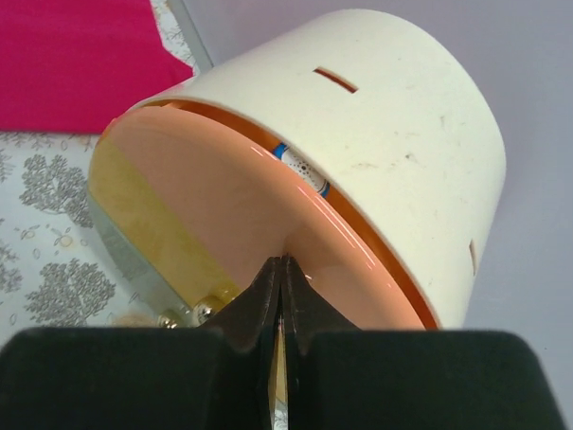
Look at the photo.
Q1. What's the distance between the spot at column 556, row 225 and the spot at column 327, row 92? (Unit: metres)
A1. 0.198 m.

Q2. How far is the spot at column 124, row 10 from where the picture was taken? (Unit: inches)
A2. 15.0 in.

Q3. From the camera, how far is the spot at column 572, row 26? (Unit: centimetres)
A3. 20.9 cm.

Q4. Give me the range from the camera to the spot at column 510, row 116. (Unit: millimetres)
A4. 247 mm.

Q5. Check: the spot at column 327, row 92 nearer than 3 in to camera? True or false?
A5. False.

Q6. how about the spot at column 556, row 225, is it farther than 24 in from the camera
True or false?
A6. False.

